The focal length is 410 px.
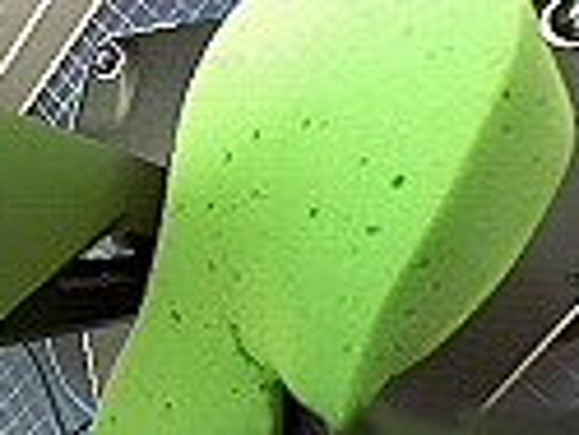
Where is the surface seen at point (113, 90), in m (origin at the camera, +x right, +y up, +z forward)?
(-0.253, 0.184, 0.558)

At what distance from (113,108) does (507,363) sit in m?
0.552

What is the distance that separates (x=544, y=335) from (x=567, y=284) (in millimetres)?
48

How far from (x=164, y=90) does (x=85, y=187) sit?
0.461 meters

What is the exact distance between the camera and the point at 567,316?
372 millimetres

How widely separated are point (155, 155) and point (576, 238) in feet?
1.486

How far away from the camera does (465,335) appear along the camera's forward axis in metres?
0.381

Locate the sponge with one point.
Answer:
(358,210)

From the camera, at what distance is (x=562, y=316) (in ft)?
1.223

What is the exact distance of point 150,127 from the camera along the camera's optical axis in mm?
527

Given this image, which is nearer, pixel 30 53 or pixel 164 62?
pixel 164 62

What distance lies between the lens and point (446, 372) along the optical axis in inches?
14.89

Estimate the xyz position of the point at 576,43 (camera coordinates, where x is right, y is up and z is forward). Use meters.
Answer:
(0.266, 0.162, 0.413)

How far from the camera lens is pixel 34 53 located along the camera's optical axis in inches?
36.70

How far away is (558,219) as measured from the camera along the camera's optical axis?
1.281 feet

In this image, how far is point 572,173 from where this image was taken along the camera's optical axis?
1.292 ft
